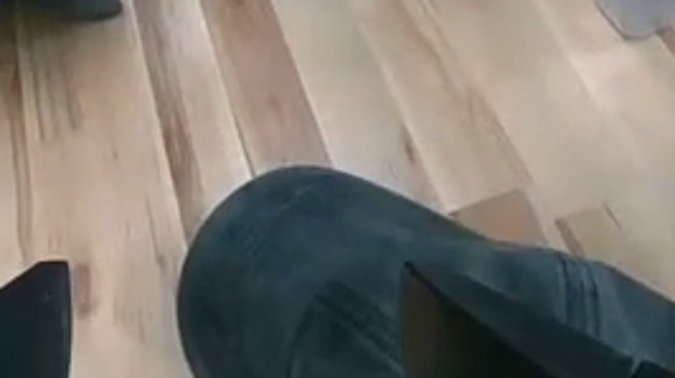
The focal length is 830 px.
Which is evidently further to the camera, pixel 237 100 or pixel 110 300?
pixel 237 100

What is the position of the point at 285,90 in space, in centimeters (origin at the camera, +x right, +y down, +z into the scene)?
(-3.2, -5.8, 48.3)

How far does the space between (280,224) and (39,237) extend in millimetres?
163

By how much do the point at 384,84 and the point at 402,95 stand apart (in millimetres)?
13

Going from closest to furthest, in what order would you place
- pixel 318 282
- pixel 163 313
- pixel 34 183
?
1. pixel 318 282
2. pixel 163 313
3. pixel 34 183

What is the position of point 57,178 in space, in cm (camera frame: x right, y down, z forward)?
(-17.1, -0.6, 48.0)

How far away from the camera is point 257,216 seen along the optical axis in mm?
392

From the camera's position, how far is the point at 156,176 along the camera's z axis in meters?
0.468

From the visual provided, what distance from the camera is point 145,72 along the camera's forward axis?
0.510 m

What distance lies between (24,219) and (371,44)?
0.231 meters

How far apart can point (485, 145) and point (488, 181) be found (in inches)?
0.84

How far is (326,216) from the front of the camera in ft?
1.274

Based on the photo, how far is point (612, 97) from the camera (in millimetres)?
441

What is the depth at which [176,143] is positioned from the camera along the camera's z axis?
47.8cm

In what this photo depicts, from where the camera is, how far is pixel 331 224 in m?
0.385

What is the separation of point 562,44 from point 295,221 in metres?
0.181

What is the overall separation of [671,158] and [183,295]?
0.237 meters

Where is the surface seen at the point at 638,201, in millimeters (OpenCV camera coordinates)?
(134, 5, 411)

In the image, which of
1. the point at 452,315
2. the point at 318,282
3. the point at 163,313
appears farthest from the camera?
the point at 163,313

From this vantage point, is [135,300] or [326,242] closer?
[326,242]

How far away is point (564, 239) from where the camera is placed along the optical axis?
0.407 m

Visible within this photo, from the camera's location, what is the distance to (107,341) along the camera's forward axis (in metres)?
0.419
